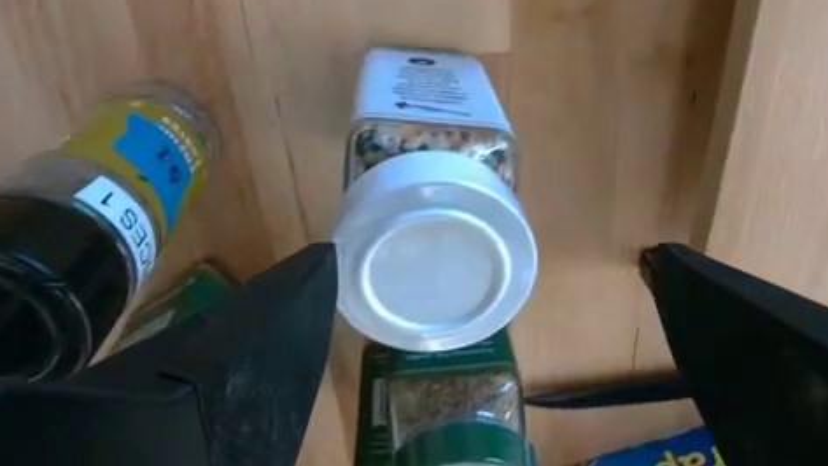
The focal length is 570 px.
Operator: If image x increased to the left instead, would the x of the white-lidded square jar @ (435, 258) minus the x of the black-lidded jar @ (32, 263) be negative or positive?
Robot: negative
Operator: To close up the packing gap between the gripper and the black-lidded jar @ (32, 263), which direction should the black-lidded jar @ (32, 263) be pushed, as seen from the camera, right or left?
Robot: right
